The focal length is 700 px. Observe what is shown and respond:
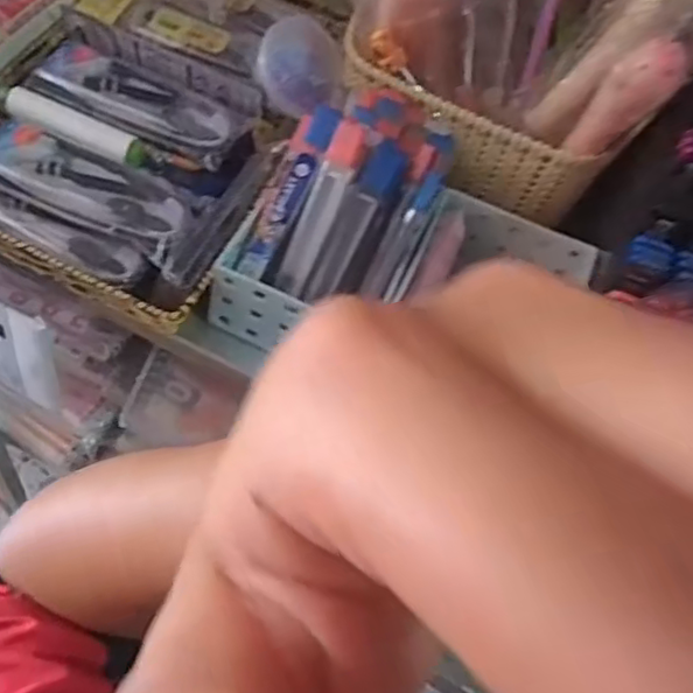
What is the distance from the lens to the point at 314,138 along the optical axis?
16.57 inches

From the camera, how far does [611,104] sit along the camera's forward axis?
0.423 m

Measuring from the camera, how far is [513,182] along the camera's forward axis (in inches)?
19.00

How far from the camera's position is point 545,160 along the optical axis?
46.0cm

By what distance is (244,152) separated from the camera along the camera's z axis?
48.3 cm

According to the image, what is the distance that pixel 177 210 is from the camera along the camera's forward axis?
1.366ft

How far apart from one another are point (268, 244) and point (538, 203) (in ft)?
0.610

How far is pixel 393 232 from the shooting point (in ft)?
1.437

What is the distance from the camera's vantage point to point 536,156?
46.1 cm

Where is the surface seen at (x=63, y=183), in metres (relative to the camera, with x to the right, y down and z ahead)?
(-0.176, -0.101, 0.407)

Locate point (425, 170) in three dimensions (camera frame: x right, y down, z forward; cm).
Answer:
(4.2, -10.7, 43.9)

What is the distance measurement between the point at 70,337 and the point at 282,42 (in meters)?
0.278

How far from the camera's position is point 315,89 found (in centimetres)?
48.5

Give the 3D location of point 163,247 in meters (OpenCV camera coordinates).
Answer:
(-0.110, -0.059, 0.399)
